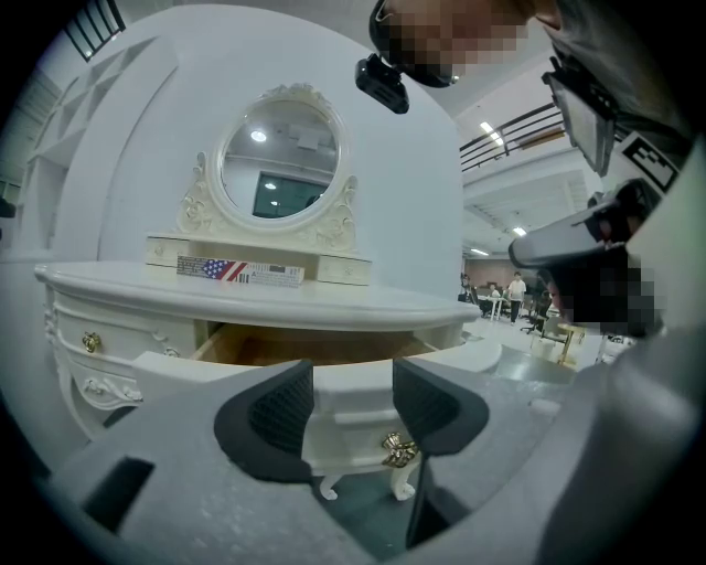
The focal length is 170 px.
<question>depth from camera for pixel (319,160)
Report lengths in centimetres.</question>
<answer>I'd estimate 57.8 cm.</answer>
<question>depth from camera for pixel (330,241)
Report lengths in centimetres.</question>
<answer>I'd estimate 58.1 cm.</answer>
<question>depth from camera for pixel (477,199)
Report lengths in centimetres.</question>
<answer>I'd estimate 267.1 cm.</answer>
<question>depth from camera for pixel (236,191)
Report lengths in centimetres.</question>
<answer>I'd estimate 48.1 cm.</answer>
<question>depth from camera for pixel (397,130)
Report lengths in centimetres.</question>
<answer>I'd estimate 69.1 cm.</answer>
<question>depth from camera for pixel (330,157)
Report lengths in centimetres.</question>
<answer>I'd estimate 58.9 cm.</answer>
